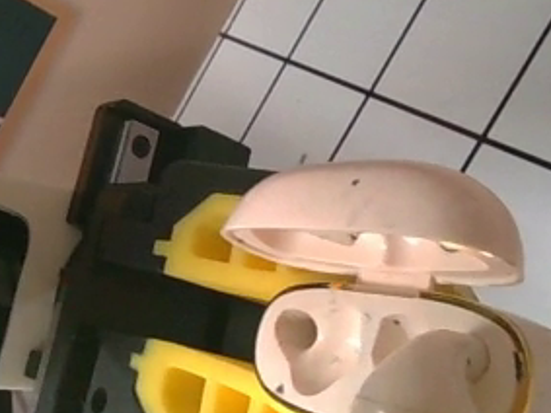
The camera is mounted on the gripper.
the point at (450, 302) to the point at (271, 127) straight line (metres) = 0.469
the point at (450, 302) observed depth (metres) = 0.128
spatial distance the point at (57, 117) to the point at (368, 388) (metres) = 0.637
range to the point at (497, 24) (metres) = 0.476
